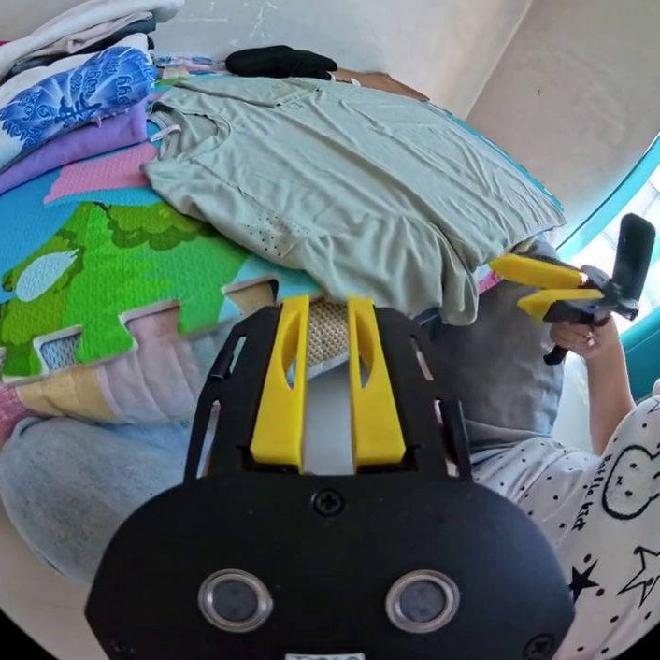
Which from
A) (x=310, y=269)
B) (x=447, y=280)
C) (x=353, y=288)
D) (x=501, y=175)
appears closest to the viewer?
(x=310, y=269)

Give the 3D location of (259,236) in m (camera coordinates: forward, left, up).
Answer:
(0.314, 0.091, 0.117)

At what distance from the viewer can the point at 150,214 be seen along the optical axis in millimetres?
309

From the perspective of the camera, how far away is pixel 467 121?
2016mm

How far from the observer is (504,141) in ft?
6.09

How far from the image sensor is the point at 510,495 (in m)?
0.37

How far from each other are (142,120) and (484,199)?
2.770 feet

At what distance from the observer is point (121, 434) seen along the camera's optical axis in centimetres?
28.9

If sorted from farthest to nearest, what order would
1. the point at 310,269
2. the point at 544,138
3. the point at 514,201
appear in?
the point at 544,138
the point at 514,201
the point at 310,269

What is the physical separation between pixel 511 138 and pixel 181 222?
3.02 meters

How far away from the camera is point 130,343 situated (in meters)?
0.24

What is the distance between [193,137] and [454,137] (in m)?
1.02

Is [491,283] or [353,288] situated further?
[491,283]

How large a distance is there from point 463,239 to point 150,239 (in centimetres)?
53.2

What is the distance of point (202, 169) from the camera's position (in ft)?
1.22

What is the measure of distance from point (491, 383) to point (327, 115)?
3.012 feet

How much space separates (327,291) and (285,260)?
6.7cm

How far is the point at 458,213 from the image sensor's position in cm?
49.8

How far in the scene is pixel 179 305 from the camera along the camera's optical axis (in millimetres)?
286

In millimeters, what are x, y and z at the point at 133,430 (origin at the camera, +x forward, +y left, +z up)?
(302, 276, -151)

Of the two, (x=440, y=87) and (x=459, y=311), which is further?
(x=440, y=87)

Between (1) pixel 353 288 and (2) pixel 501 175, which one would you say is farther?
(2) pixel 501 175

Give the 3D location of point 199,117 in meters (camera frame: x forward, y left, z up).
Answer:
(0.473, 0.336, 0.519)
